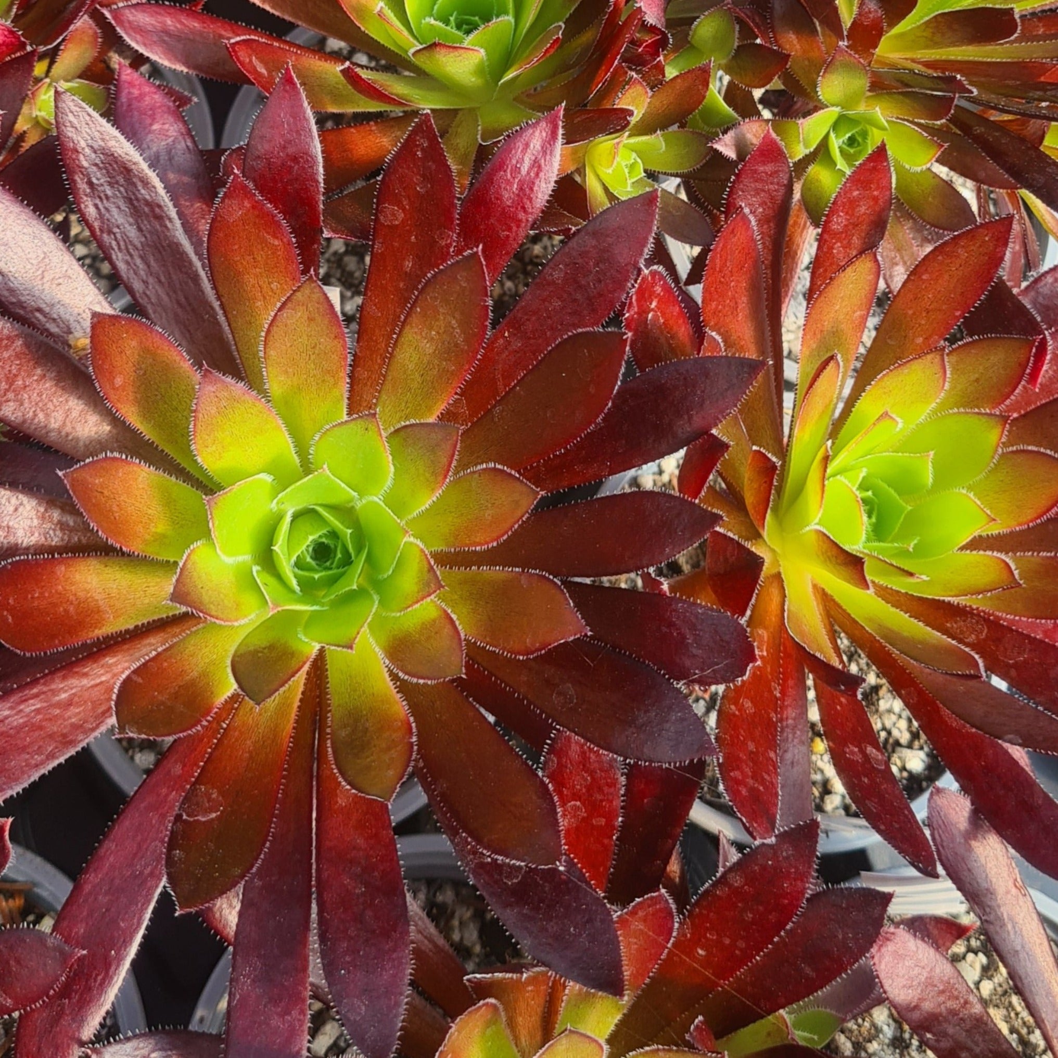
Prompt: How far does the camera sit from the orange-tinged leaf seen at (231,802)? Round it. Reply in plain English.
Response: The picture puts the orange-tinged leaf seen at (231,802) at a depth of 36 centimeters.

Prompt: need distance the burgundy leaf seen at (400,254) to the orange-tinged leaf seen at (231,802)
Round it. Reply in plain English.
Response: A string stretched from the burgundy leaf seen at (400,254) to the orange-tinged leaf seen at (231,802) would measure 15 centimeters.

